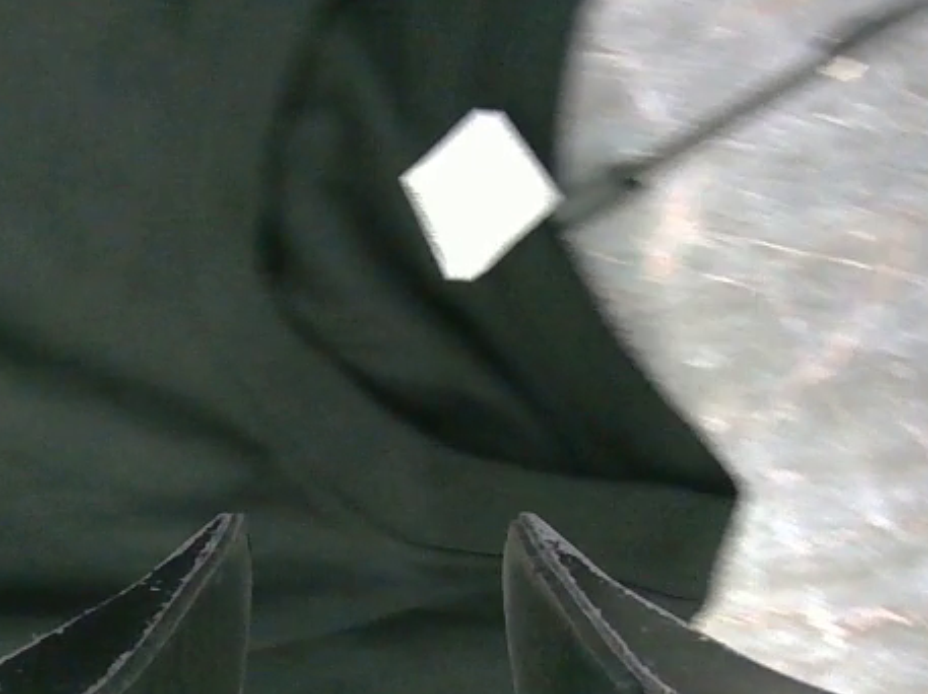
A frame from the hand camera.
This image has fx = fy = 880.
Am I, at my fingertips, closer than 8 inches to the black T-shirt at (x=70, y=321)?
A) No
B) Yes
B
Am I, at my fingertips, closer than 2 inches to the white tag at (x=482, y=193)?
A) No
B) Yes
A
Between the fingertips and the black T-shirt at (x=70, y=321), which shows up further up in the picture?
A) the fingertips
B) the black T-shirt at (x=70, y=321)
B
